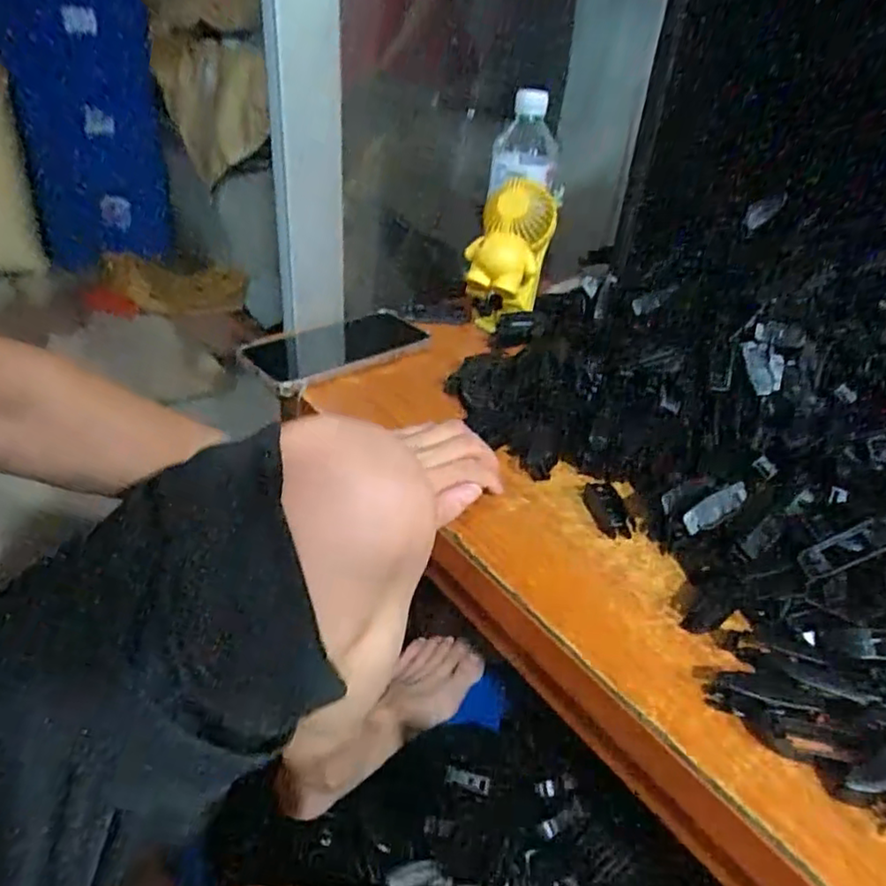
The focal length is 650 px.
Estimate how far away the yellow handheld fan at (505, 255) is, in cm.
63.4
